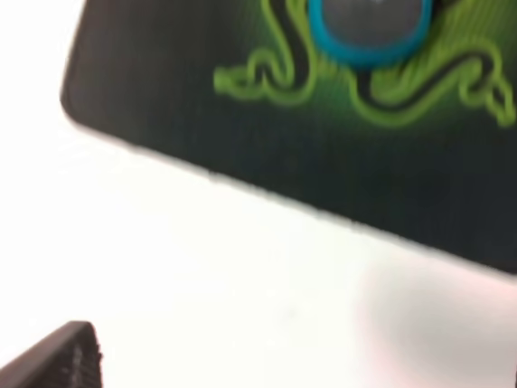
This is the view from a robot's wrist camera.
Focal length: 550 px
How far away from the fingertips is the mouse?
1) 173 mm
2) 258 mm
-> 1
